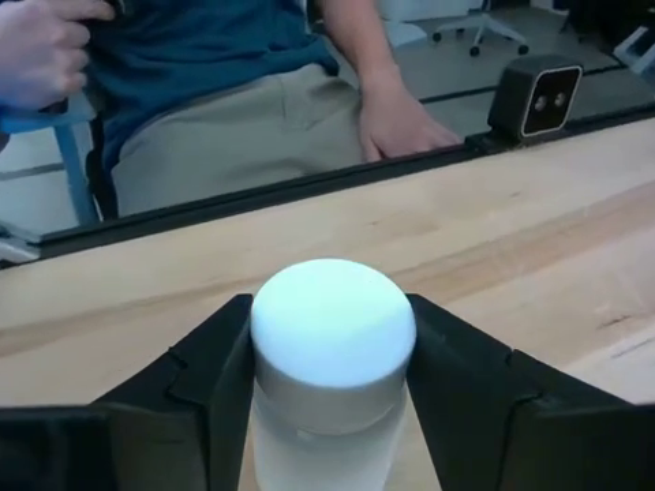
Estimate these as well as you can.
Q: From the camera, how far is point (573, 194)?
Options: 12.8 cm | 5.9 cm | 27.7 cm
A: 27.7 cm
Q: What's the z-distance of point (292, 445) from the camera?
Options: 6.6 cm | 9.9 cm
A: 9.9 cm
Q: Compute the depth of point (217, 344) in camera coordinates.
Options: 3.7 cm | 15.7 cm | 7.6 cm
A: 7.6 cm
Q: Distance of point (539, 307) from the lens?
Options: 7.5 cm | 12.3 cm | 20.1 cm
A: 20.1 cm
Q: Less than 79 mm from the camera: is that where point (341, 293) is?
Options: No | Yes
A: No
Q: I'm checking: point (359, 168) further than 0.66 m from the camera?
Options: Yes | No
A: No
